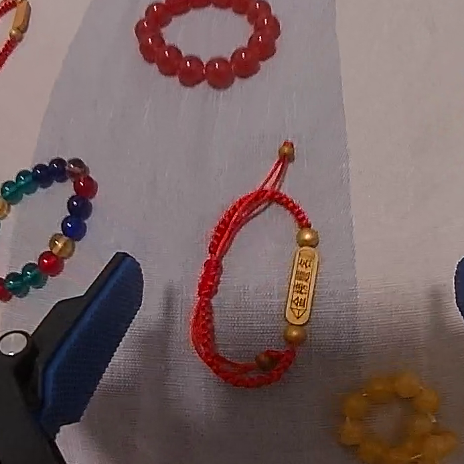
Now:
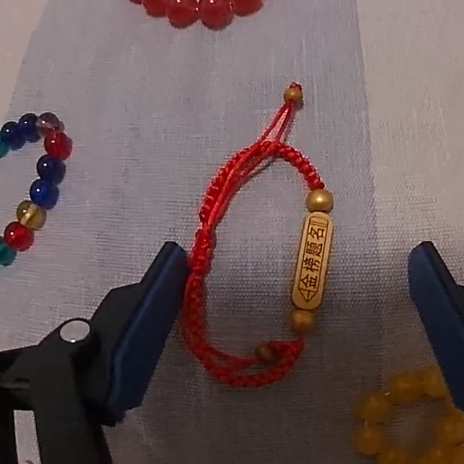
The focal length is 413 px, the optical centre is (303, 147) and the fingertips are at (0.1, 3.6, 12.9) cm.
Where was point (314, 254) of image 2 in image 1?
[303, 280]
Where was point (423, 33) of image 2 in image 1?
[397, 93]
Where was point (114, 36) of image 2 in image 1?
[130, 91]
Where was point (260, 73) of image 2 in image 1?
[258, 130]
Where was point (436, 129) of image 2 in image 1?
[406, 176]
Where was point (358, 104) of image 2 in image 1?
[340, 157]
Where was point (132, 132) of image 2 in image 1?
[148, 177]
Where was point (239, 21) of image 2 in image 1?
[240, 83]
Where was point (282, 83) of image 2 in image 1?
[277, 139]
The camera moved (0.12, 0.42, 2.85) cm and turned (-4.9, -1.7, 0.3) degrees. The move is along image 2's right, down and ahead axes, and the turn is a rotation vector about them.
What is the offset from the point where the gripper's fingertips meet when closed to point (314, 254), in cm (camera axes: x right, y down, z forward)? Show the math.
Same point in image 1: (303, 280)
Lens distortion: too large to triangulate
Estimated depth ≈ 11.5 cm
Right of the camera = (x − centre x) × depth / focal length = (314 − 303) × 11.5 / 413 = 0.3 cm
Down from the camera = (y − centre y) × depth / focal length = (254 − 147) × 11.5 / 413 = 3.0 cm
From the fingertips = (right, down, depth) − fingertips = (0.3, 3.0, 11.5) − (0.1, 3.6, 12.9) = (0.2, -0.6, -1.4) cm
Between the fingers? yes
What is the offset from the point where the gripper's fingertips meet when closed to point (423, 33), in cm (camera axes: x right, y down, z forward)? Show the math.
Same point in image 1: (397, 93)
Lens distortion: too large to triangulate
Estimated depth ≈ 15.4 cm
Right of the camera ≈ 4.7 cm
Down from the camera ≈ -4.5 cm
From the fingertips = (right, down, depth) − fingertips = (4.7, -4.5, 15.4) − (0.1, 3.6, 12.9) = (4.6, -8.1, 2.5) cm
Between the fingers? no
